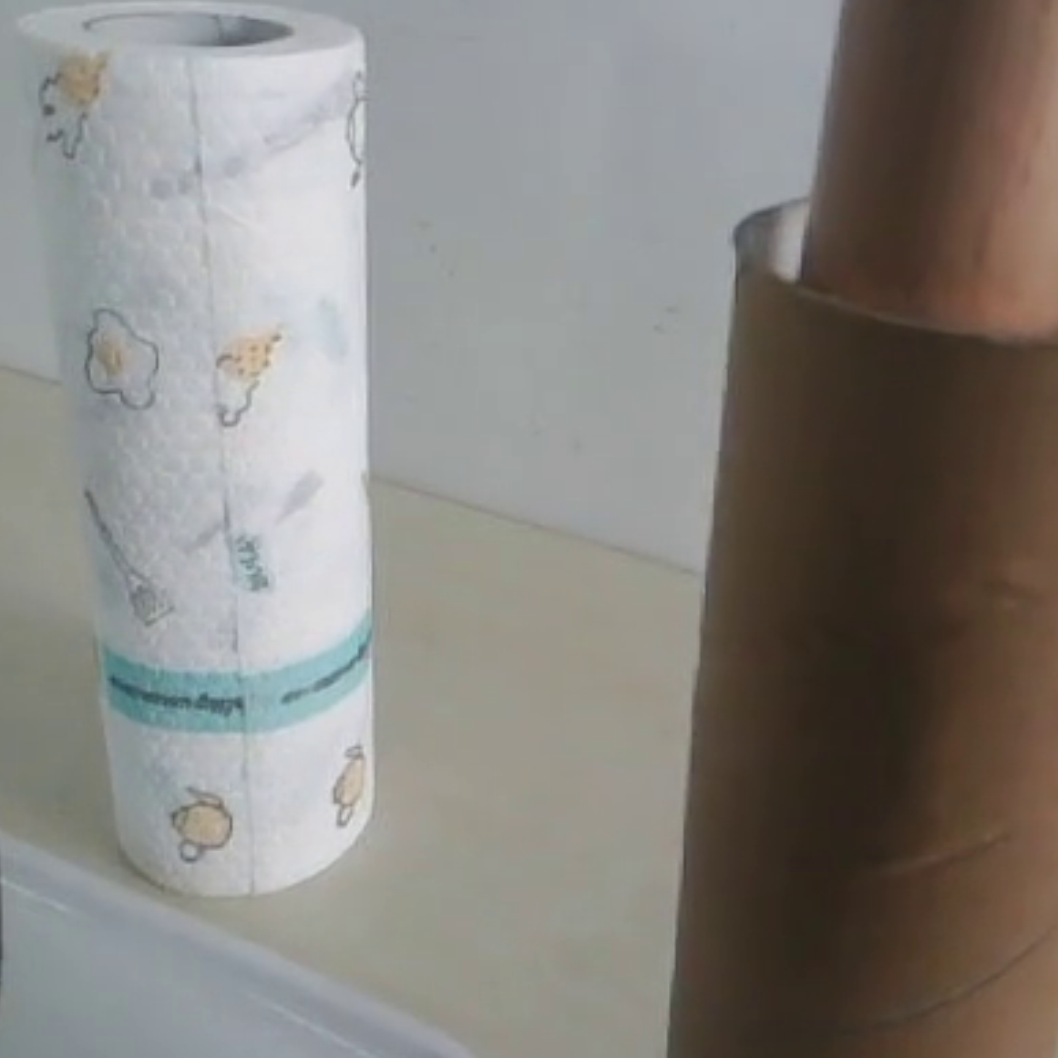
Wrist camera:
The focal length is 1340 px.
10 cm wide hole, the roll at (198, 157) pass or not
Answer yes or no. Yes
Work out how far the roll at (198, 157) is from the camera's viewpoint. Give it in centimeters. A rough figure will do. 31 cm
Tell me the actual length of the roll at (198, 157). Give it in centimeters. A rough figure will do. 25 cm
